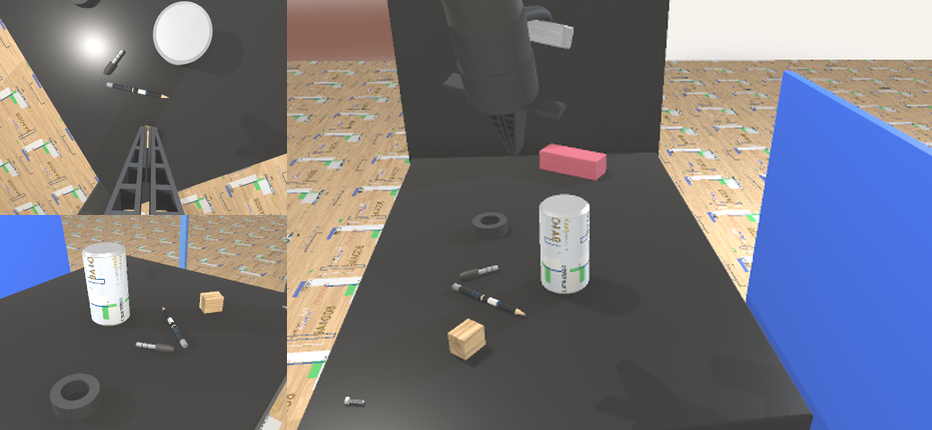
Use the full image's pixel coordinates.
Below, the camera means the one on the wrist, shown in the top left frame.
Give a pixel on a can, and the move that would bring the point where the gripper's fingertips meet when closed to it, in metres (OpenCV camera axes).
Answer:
(182, 33), offset (0.040, -0.100, 0.073)

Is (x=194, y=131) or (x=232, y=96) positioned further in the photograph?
(x=194, y=131)

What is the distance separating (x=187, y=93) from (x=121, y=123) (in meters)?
0.14

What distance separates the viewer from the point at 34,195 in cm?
132.8

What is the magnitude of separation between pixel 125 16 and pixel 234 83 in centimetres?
22.8

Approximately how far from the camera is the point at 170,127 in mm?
343

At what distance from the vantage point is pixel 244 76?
29.8 centimetres

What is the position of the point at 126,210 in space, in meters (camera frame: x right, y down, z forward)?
(-0.114, 0.724, 1.226)

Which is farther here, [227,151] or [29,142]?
[29,142]

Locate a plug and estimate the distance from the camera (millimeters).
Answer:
(112, 63), 321 millimeters

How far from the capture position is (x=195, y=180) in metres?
0.36

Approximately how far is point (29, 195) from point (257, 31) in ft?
5.49

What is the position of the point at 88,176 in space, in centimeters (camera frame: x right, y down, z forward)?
(-36.9, 47.6, 121.2)

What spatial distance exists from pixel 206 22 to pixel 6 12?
0.38 m

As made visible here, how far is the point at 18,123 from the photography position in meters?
1.20

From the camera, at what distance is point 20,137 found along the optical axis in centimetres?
122.7

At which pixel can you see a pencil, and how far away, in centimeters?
[135,90], 32.9 centimeters

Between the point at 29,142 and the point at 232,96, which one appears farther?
the point at 29,142

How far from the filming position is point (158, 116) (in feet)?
1.12

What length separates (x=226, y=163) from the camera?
1.117ft
